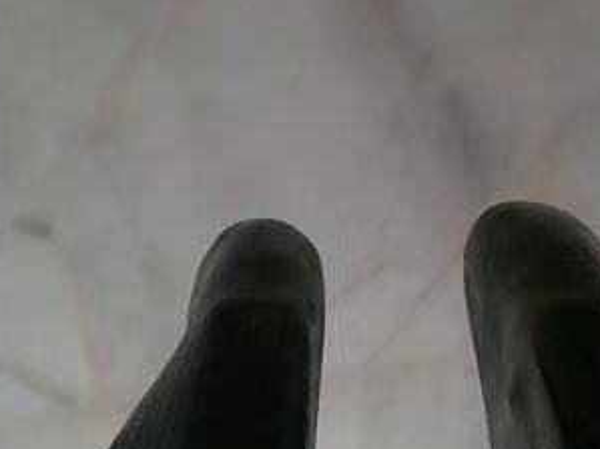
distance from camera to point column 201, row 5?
0.670m
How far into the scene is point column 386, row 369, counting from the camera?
0.645m
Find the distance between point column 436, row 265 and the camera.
0.634m
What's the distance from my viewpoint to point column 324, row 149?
0.650m
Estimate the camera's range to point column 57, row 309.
0.704m
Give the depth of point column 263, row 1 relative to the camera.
0.659m
